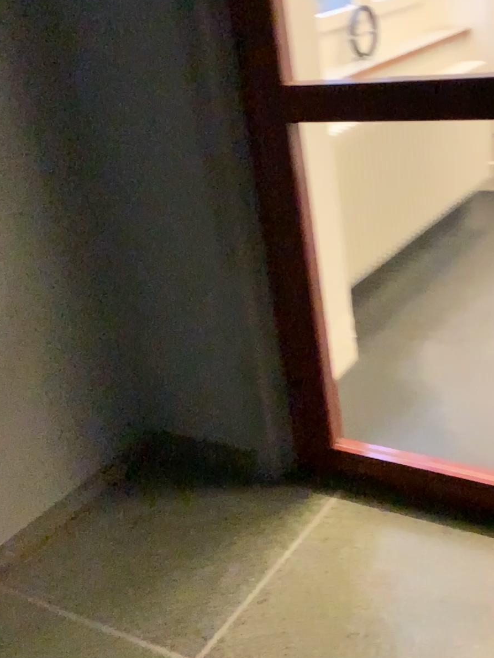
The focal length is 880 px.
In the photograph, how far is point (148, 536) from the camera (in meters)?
2.35

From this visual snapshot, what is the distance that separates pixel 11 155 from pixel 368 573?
1345 mm

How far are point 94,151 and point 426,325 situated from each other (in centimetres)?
145

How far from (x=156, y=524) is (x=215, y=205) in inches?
34.1

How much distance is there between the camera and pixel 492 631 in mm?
1851

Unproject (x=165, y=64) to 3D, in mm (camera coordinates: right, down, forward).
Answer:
(-200, -642, 2106)

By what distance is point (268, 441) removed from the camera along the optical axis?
8.10 feet

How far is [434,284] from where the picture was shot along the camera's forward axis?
3.57m

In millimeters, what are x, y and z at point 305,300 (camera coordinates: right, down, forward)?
(152, -73, 2257)

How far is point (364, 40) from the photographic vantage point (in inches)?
159

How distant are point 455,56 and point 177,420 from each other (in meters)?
2.60

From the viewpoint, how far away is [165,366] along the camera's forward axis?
2.57m

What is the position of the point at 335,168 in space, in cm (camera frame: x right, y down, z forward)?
(33, -61, 330)

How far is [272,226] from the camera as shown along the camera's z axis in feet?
7.13

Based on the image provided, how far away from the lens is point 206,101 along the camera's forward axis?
2.09m

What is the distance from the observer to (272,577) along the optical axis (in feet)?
6.99
